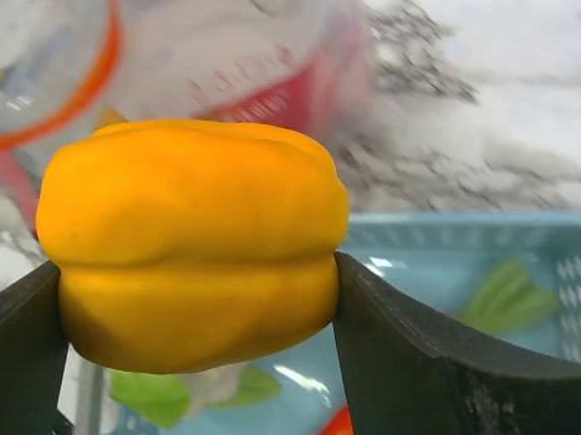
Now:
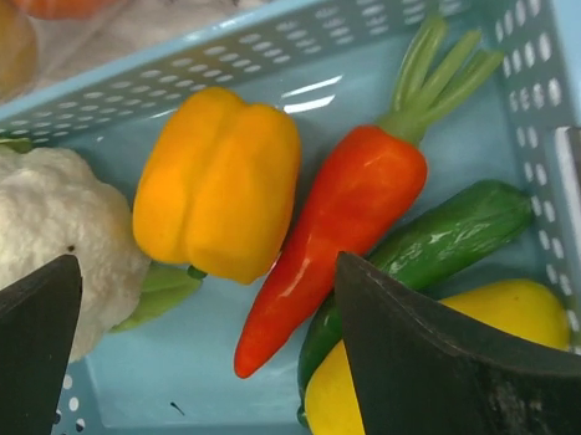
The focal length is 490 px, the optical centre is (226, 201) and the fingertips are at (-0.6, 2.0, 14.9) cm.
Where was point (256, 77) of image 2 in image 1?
[356, 247]
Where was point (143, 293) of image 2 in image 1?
[239, 385]
